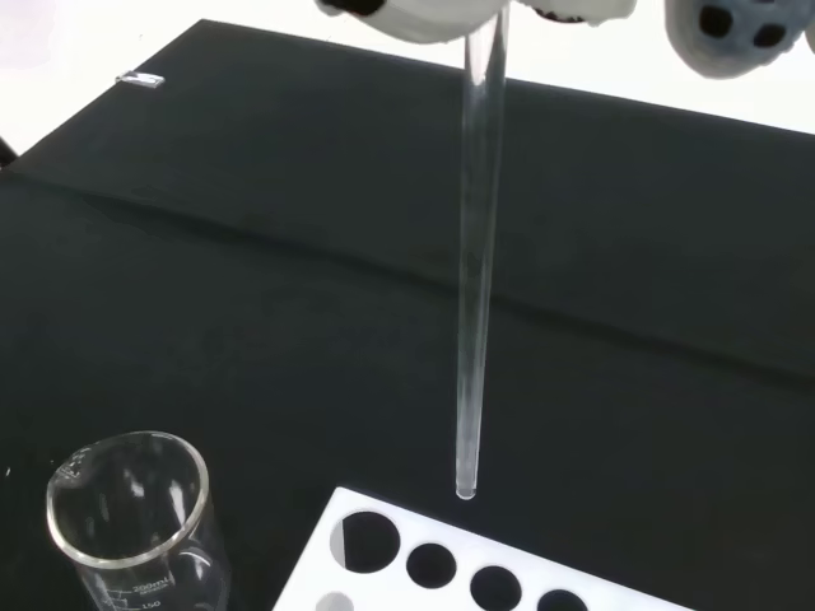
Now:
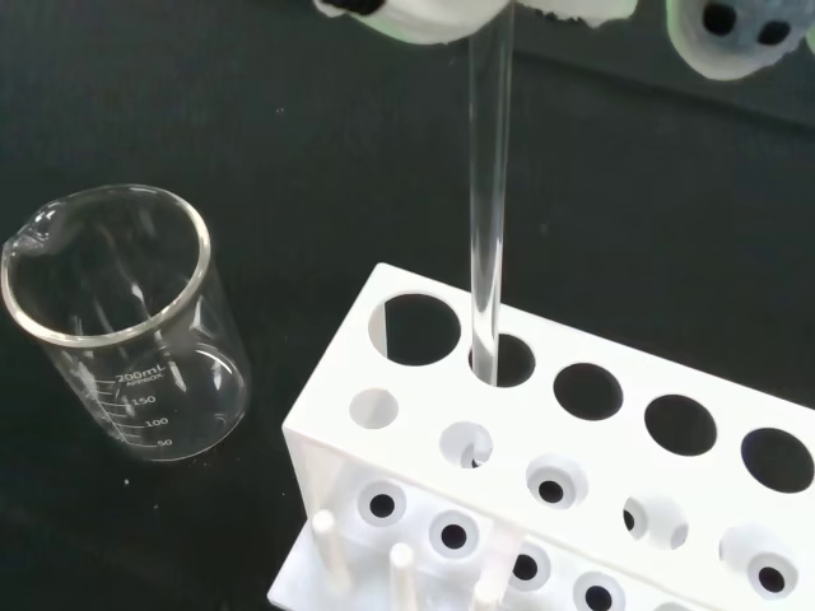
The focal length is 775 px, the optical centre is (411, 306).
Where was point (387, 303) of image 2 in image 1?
[344, 520]
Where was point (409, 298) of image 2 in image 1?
[362, 515]
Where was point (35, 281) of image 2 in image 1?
[68, 510]
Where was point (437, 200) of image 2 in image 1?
[385, 412]
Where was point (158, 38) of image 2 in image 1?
[154, 276]
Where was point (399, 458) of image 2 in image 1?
out of view
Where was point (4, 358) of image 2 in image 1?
[22, 565]
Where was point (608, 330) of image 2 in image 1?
[525, 523]
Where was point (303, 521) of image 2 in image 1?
out of view
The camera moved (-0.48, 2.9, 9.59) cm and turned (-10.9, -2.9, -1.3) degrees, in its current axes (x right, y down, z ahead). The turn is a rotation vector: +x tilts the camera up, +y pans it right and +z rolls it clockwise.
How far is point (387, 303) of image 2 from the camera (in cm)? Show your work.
Match in image 1: (344, 520)
Lens distortion: small
With the camera's turn undone = (344, 520) rotated by (10.9, 2.9, 1.3) degrees = (382, 366)
Parallax in y = 366 - 303 = 63 px
Pixels from centre = 366 - 306 = 60 px
Depth = (focal length * move down - pixels from centre * move ahead) / parallax = (775 * 2.9 - 60 * 9.59) / 63 = (2247.5 - 575.4) / 63 = 1672.1 / 63 = 26.5 cm
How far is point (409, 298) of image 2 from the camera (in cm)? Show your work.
Match in image 1: (362, 515)
Lens distortion: small
With the camera's turn undone = (362, 515) rotated by (10.9, 2.9, 1.3) degrees = (399, 362)
Parallax in y = 362 - 298 = 64 px
Pixels from centre = 362 - 306 = 56 px
Depth = (focal length * move down - pixels from centre * move ahead) / parallax = (775 * 2.9 - 56 * 9.59) / 64 = (2247.5 - 537.04) / 64 = 1710.46 / 64 = 26.7 cm
